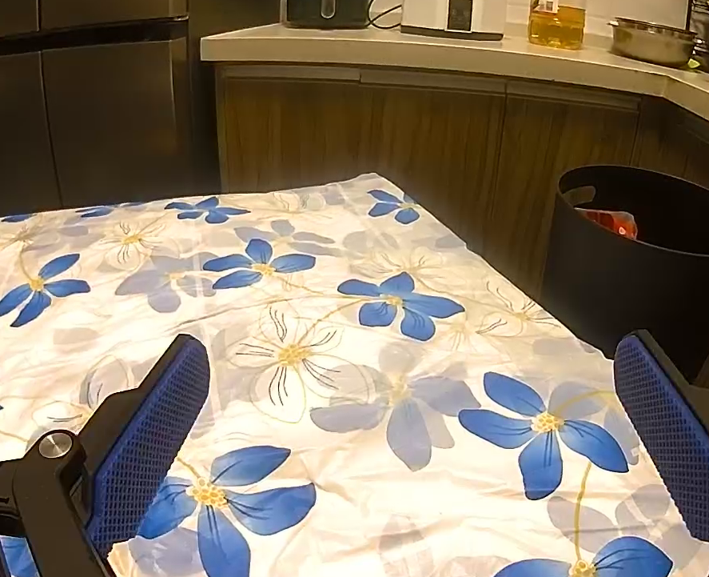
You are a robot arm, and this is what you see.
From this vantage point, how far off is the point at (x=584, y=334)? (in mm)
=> 425 millimetres
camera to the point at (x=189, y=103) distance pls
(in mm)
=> 916 millimetres
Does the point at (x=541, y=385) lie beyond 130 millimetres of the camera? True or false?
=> true
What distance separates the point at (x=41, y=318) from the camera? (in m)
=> 0.347 metres
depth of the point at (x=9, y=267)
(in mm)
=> 404 millimetres
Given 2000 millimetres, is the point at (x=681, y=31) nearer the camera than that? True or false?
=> true
